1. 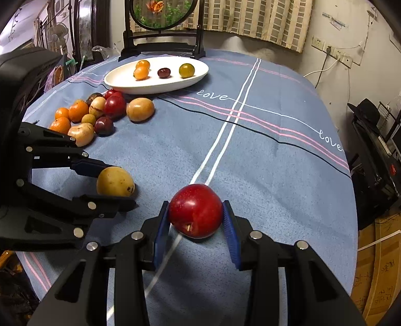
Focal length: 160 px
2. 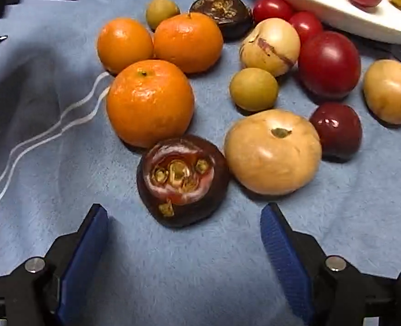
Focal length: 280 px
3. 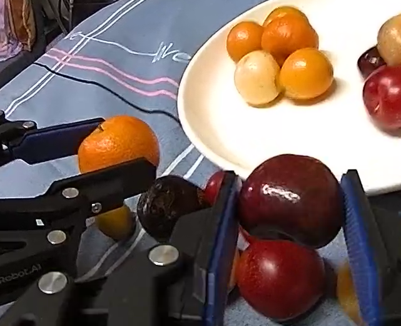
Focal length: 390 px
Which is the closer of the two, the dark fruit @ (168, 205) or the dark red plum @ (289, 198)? The dark red plum.
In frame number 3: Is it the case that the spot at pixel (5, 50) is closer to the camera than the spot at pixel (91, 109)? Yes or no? No.
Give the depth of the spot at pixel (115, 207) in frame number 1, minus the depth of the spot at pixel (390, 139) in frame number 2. -3.3 cm.
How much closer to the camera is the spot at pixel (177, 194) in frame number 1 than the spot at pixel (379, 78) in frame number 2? 3.4 cm.
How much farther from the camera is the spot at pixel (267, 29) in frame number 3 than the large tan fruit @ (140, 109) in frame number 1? 6.0 cm.
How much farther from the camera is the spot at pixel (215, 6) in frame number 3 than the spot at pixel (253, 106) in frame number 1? 18.1 cm.
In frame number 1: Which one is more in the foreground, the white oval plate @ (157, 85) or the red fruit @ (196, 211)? The red fruit.
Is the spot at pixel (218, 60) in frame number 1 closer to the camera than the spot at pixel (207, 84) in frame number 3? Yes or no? No.
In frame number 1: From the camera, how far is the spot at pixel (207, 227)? 9.5 cm.
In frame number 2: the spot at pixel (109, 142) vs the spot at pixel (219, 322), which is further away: The spot at pixel (109, 142).
